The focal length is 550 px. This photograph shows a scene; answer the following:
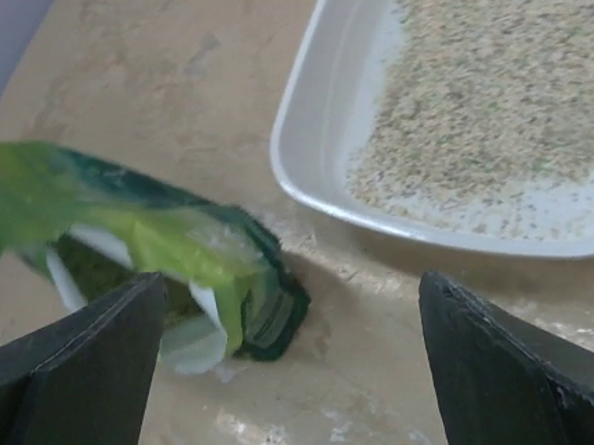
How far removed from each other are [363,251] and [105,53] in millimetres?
465

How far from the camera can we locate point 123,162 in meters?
0.616

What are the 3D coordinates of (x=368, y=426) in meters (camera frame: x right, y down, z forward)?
(0.052, 0.148, 0.401)

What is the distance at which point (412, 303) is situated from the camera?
0.418 meters

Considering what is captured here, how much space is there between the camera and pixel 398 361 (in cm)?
40.8

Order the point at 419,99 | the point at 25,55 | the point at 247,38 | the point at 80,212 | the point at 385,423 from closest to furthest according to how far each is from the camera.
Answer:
1. the point at 80,212
2. the point at 385,423
3. the point at 419,99
4. the point at 247,38
5. the point at 25,55

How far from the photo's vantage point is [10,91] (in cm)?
77.8

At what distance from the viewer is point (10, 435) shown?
7.0 centimetres

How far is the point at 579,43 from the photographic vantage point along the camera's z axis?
42.1 cm

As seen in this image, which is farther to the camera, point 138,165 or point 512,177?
point 138,165

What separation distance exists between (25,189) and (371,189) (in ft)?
0.904

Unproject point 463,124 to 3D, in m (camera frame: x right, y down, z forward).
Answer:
(0.134, -0.078, 0.439)

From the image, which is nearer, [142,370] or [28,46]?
[142,370]

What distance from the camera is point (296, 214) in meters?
0.491

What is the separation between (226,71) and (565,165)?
357mm

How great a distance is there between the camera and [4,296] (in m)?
0.628

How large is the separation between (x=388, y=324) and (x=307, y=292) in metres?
0.074

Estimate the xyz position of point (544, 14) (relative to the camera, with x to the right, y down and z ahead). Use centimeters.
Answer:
(20.0, -16.8, 43.9)

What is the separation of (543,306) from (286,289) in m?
0.185

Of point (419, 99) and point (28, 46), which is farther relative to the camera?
point (28, 46)

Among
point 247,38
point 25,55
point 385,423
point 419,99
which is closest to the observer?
point 385,423

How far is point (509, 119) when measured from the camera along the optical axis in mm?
422

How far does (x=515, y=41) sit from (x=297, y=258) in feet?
0.830
